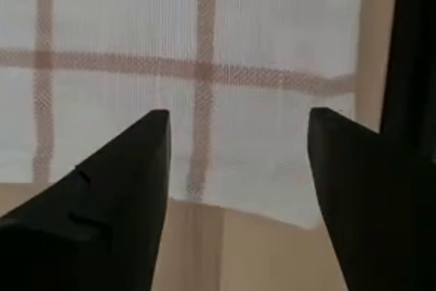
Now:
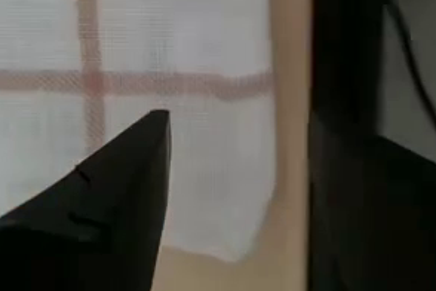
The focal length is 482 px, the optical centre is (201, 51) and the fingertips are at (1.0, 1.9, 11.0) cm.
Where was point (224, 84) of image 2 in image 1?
[314, 82]
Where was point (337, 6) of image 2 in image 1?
[418, 26]
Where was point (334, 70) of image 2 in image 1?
[409, 79]
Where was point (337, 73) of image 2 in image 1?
[412, 82]
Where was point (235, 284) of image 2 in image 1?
[306, 250]
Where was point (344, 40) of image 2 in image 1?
[421, 55]
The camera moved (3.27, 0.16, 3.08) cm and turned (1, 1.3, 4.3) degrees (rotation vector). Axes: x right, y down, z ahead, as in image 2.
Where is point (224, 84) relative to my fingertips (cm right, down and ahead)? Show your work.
In image 1: (314, 82)
Lens distortion: small
Without the rotation = (314, 82) rotated by (-1, -1.3, -4.3) degrees = (305, 82)
Parallax in x = 305 − 224 = 81 px
Pixels from centre = 305 − 201 = 104 px
Depth = (focal length × move right − pixels from centre × move ahead) ÷ parallax = (482 × 3.27 − 104 × 3.08) ÷ 81 = (1576.14 − 320.32) ÷ 81 = 1255.82 ÷ 81 = 15.5 cm
Right of the camera = (x − centre x) × depth ÷ focal length = (224 − 201) × 15.5 ÷ 482 = 0.7 cm
Down from the camera = (y − centre y) × depth ÷ focal length = (84 − 51) × 15.5 ÷ 482 = 1.1 cm
From the fingertips = (right, down, depth) − fingertips = (0.7, 1.1, 15.5) − (1.0, 1.9, 11.0) = (-0.3, -0.8, 4.5) cm
Would closing now pinch that exact spot? no
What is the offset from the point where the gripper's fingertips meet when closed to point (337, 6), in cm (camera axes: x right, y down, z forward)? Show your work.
In image 1: (418, 26)
Lens distortion: small
Without the rotation = (418, 26) rotated by (-1, -1.3, -4.3) degrees = (403, 19)
Parallax in x = 403 − 337 = 66 px
Pixels from centre = 403 − 201 = 202 px
Depth = (focal length × move right − pixels from centre × move ahead) ÷ parallax = (482 × 3.27 − 202 × 3.08) ÷ 66 = (1576.14 − 622.16) ÷ 66 = 953.98 ÷ 66 = 14.5 cm
Right of the camera = (x − centre x) × depth ÷ focal length = (337 − 201) × 14.5 ÷ 482 = 4.1 cm
Down from the camera = (y − centre y) × depth ÷ focal length = (6 − 51) × 14.5 ÷ 482 = -1.4 cm
From the fingertips = (right, down, depth) − fingertips = (4.1, -1.4, 14.5) − (1.0, 1.9, 11.0) = (3.1, -3.3, 3.5) cm
Would closing now pinch that exact spot? no
